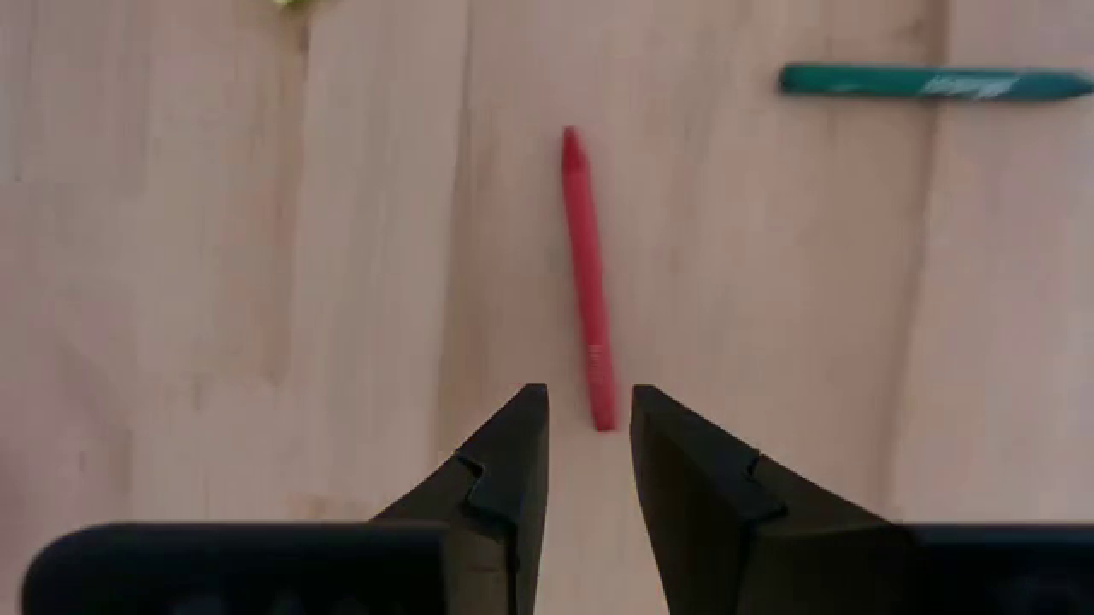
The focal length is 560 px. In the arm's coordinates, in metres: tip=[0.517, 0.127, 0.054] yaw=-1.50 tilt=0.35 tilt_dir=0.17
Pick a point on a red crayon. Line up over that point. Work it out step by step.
Red crayon: at (575, 163)
Going straight down, the gripper lands at: (586, 373)
Gap right in the image ~ -0.004 m
Gap up in the image ~ 0.059 m
Image right, in the arm's axes = (cos(yaw), sin(yaw)) = (cos(-1.50), sin(-1.50)) = (0.071, -0.997)
Image up, in the arm's axes = (-sin(yaw), cos(yaw)) = (0.997, 0.071)
Move = gap right * image right + gap up * image up = -0.004 * (0.071, -0.997) + 0.059 * (0.997, 0.071) = (0.059, 0.008) m
New position = tip + move = (0.517, 0.127) + (0.059, 0.008) = (0.576, 0.135) m
Distance to move = sqrt(0.059**2 + 0.008**2) = 0.060 m
Lined up already (within 0.02 m)? 0.060 >= 0.02, so no
